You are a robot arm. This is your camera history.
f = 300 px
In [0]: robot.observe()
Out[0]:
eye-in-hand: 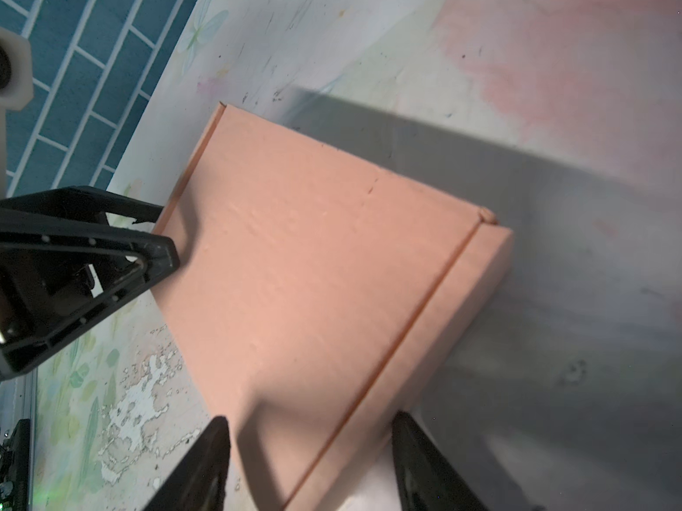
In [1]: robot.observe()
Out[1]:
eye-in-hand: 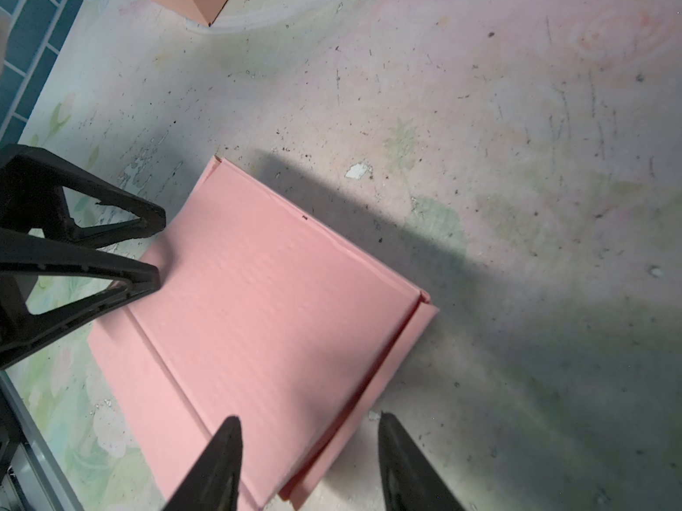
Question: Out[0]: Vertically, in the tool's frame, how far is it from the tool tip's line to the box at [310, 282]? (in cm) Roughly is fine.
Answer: Seen from the wrist camera, the box at [310, 282] sits off the gripper axis vertically, at 4 cm up.

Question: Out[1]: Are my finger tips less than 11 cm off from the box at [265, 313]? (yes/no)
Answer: Yes

